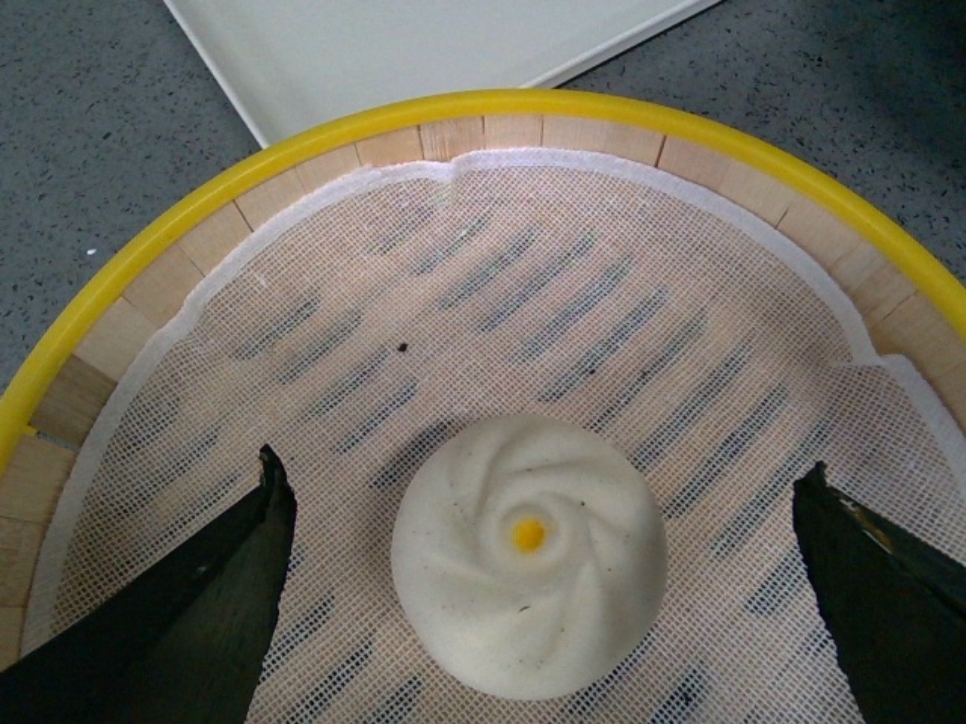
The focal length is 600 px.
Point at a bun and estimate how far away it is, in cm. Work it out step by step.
Pixel: (529, 552)
Opposite edges: (429, 458), (626, 655)
Size in pixels = √((626 - 429)² + (655 - 458)²) = 279 px
Real size ≈ 5.4 cm
Distance = focal length × real size / size in pixels = 600 × 5.4 / 279 = 11.6 cm
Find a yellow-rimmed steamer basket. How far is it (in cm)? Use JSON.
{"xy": [634, 119], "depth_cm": 15.3}
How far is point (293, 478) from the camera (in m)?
0.153
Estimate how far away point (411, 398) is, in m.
0.162
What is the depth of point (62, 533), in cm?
13.6
